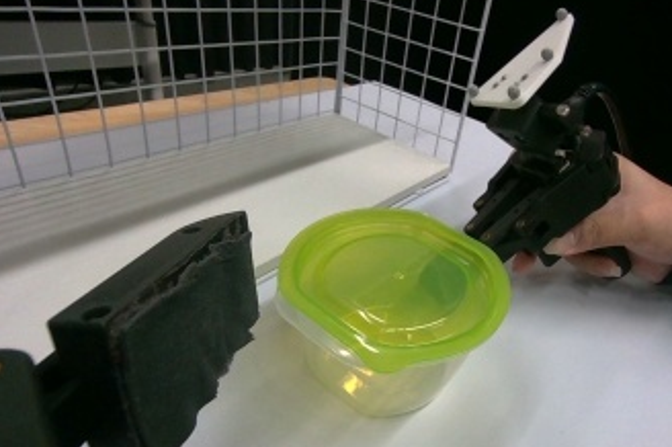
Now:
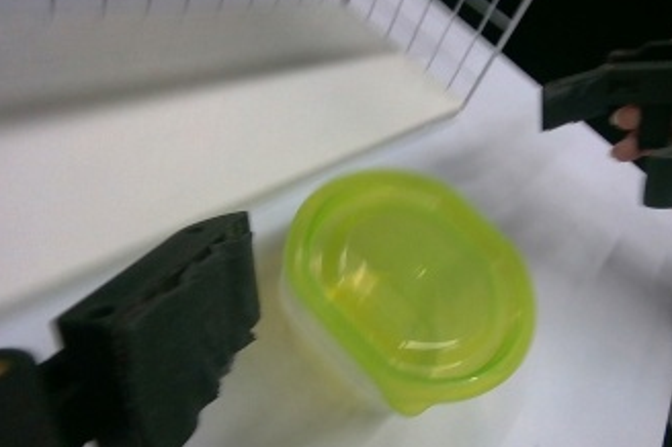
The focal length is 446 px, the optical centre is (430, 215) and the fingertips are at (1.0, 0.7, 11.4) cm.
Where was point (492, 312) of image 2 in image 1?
[467, 297]
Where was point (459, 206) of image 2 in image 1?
[431, 223]
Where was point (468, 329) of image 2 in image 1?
[446, 311]
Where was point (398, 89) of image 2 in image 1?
[388, 165]
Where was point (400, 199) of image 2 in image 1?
[376, 229]
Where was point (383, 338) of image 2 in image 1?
[370, 329]
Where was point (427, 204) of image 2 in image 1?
[401, 227]
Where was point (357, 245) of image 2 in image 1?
[344, 271]
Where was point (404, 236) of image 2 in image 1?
[386, 256]
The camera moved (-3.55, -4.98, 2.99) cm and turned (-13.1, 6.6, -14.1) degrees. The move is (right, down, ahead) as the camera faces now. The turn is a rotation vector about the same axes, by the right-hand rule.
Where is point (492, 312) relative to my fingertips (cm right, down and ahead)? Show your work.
In image 1: (467, 297)
Lens distortion: small
Without the rotation = (467, 297) rotated by (13.1, -6.6, 14.1) degrees = (407, 195)
Disparity in y = 195 − 312 = -117 px
Pixels from centre = 195 − 215 = -20 px
Depth = (focal length × move down − pixels from centre × move ahead) / disparity = (446 × (-4.98) − (-20) × 2.99) / (-117) = (-2221.08 − (-59.8)) / (-117) = -2161.28 / (-117) = 18.5 cm
Right of the camera = (x − centre x) × depth / focal length = (492 − 430) × 18.5 / 446 = 2.6 cm
Down from the camera = (y − centre y) × depth / focal length = (312 − 215) × 18.5 / 446 = 4.0 cm
Offset = (right, down, depth) − fingertips = (2.6, 4.0, 18.5) − (1.0, 0.7, 11.4) = (1.6, 3.3, 7.1) cm
If I closed now, would that point be between the fingertips? no
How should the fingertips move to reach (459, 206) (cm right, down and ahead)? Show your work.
In image 1: (431, 223)
Lens distortion: small
Without the rotation = (431, 223) rotated by (13.1, -6.6, 14.1) degrees = (390, 114)
Disparity in y = 114 − 206 = -92 px
Pixels from centre = 114 − 215 = -101 px
Depth = (focal length × move down − pixels from centre × move ahead) / disparity = (446 × (-4.98) − (-101) × 2.99) / (-92) = (-2221.08 − (-301.99)) / (-92) = -1919.09 / (-92) = 20.9 cm
Right of the camera = (x − centre x) × depth / focal length = (459 − 430) × 20.9 / 446 = 1.4 cm
Down from the camera = (y − centre y) × depth / focal length = (206 − 215) × 20.9 / 446 = -0.4 cm
Offset = (right, down, depth) − fingertips = (1.4, -0.4, 20.9) − (1.0, 0.7, 11.4) = (0.4, -1.1, 9.5) cm
If I closed now, would that point be between the fingertips? no
